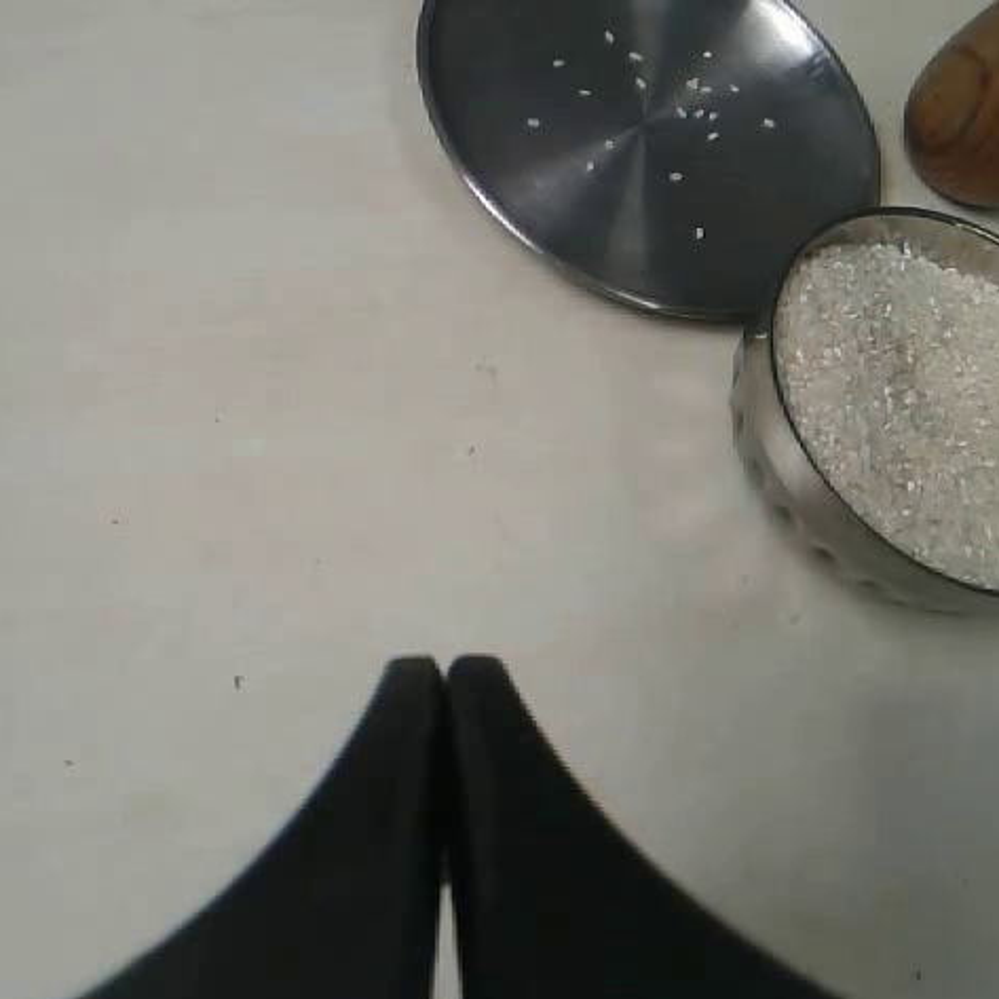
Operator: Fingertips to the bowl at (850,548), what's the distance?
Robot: I estimate 23.5 centimetres.
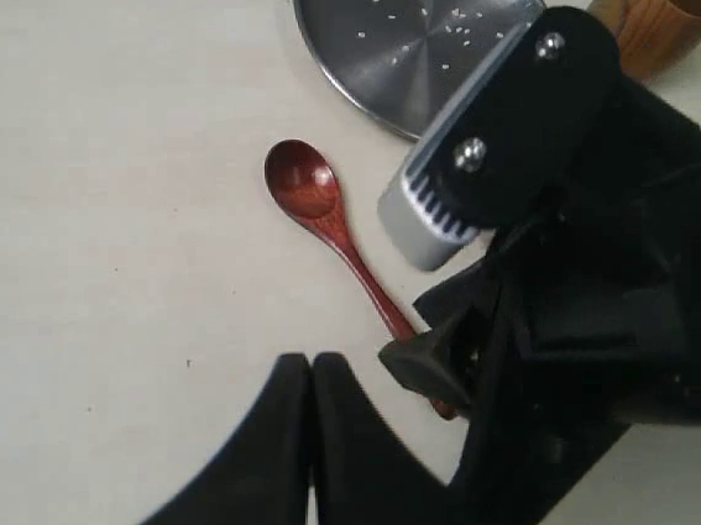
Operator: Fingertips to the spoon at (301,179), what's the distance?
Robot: I estimate 24.7 centimetres.
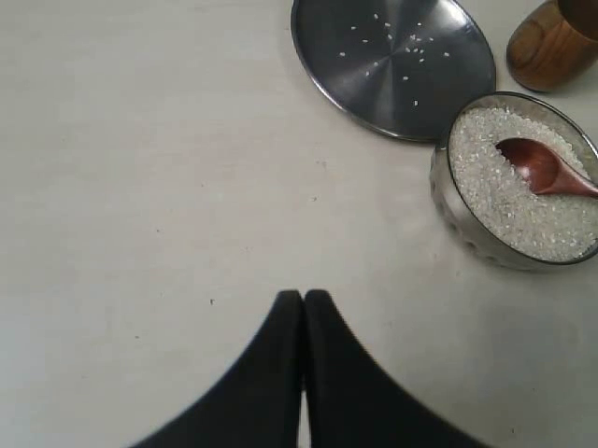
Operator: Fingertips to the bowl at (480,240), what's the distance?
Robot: I estimate 23.4 centimetres.
